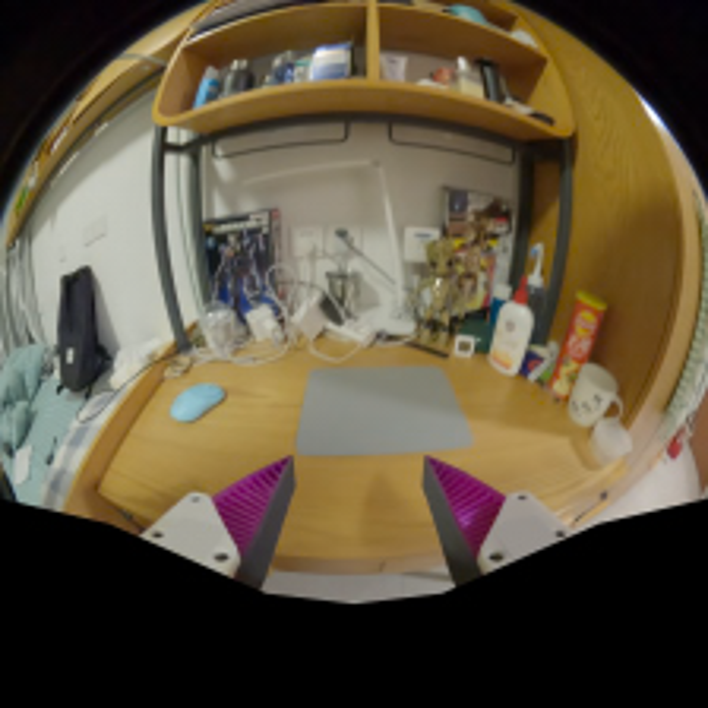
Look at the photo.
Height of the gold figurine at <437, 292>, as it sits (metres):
0.212
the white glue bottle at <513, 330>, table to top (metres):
0.158
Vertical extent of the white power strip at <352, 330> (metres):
0.042
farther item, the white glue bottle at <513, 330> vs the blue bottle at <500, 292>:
blue bottle
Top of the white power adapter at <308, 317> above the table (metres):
0.098
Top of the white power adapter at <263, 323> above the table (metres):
0.064
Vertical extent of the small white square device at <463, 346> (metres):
0.040
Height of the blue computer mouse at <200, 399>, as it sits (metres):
0.029
